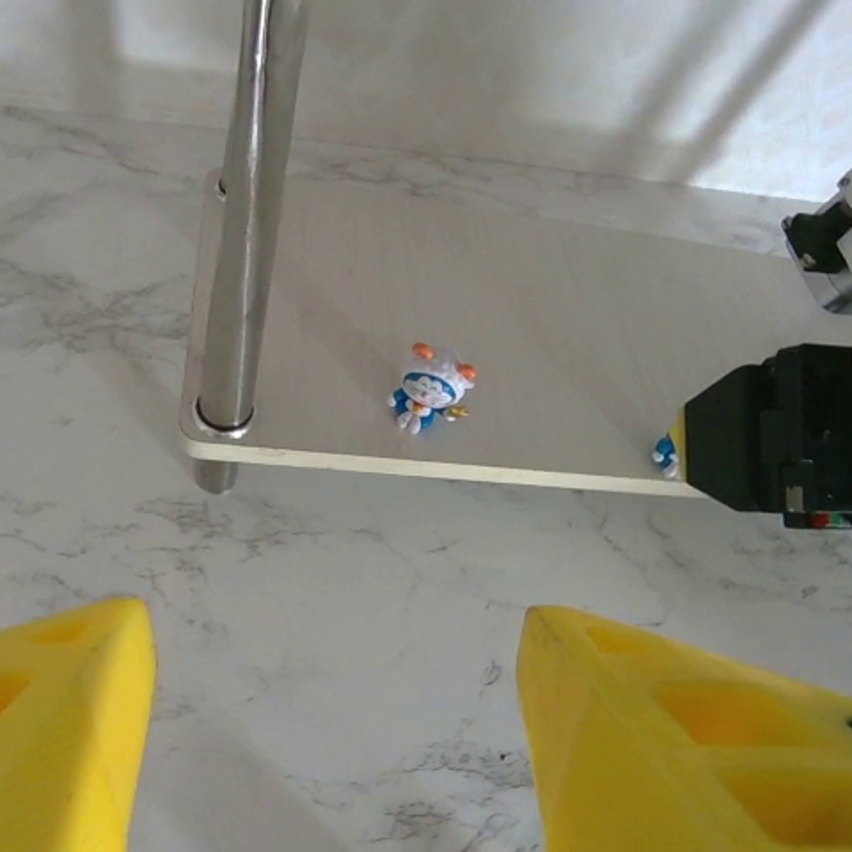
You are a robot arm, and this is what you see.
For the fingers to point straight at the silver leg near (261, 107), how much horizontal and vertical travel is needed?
Shift it 0.024 metres to the left and 0.054 metres up.
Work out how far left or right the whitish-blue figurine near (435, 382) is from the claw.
0.043 metres to the right, more or less.
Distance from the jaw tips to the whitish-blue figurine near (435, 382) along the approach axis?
0.225 metres forward.
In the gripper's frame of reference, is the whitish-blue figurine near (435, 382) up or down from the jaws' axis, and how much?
The up/down offset of the whitish-blue figurine near (435, 382) from the tool axis, in the gripper's own frame, is 0.071 metres down.
